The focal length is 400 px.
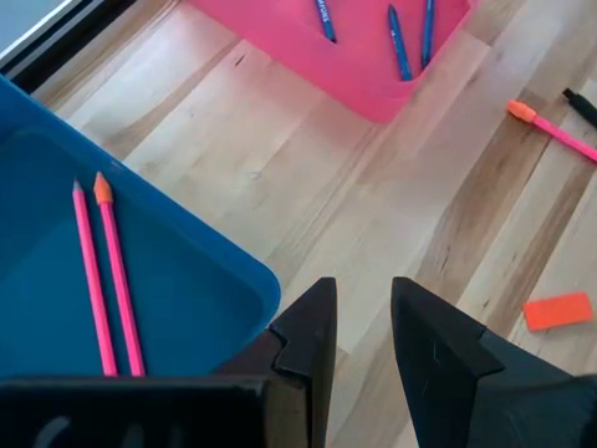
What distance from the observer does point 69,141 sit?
299mm

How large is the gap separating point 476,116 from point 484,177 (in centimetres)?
5.7

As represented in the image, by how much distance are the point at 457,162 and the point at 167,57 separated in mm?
257

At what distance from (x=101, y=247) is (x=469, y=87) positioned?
32.4 cm

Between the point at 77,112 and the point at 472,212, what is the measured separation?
32.2 cm

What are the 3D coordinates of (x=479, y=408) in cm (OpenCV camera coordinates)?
(2.6, 2.7, 5.5)

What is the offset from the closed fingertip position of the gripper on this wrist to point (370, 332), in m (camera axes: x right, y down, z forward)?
(0.032, 0.058, 0.176)

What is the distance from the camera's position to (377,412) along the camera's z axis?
0.269 meters

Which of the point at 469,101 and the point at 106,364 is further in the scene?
the point at 469,101

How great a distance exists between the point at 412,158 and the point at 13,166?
0.999 ft

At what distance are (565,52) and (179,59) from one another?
1.142 feet

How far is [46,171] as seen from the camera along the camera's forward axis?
31.6 centimetres

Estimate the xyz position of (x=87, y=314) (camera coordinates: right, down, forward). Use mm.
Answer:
(-143, 62, 286)

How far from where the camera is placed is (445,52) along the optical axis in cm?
35.2

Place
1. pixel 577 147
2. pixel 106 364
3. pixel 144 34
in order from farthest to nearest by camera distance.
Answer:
pixel 144 34 → pixel 577 147 → pixel 106 364

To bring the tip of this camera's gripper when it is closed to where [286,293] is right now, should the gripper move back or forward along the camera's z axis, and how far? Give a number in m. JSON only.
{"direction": "forward", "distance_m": 0.184}

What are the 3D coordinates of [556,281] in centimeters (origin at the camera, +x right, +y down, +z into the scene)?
(19.9, 4.5, 29.3)

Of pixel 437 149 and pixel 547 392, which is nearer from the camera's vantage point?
pixel 547 392

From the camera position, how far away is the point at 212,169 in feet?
1.048

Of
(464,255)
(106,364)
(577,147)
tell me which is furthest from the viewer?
(577,147)

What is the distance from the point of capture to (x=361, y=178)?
1.041 feet

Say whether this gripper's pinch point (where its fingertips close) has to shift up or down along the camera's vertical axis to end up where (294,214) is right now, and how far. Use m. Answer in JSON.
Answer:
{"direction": "up", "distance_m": 0.027}

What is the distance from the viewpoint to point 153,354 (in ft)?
0.914

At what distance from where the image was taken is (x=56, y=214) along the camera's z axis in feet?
1.006

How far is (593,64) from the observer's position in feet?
1.148

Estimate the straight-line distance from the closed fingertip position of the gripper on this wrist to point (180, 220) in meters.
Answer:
0.201

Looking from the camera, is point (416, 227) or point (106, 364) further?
point (416, 227)
